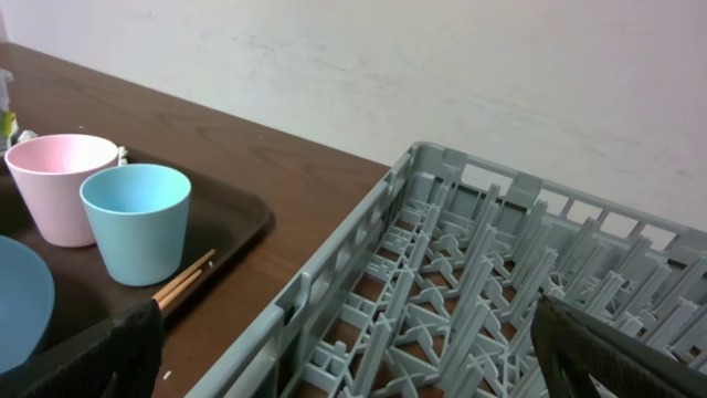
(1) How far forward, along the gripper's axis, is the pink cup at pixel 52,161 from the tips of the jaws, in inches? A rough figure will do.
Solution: 9 inches
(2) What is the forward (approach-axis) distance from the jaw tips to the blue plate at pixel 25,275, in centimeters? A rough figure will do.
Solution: 13 centimeters
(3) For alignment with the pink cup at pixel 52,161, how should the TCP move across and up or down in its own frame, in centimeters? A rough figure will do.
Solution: Left: 27 centimeters; down: 3 centimeters
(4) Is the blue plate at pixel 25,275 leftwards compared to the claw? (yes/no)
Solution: Yes
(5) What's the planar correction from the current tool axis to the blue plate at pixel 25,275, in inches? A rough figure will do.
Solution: Left: 9 inches; down: 3 inches
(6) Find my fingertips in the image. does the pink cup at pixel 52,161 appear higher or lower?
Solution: Higher
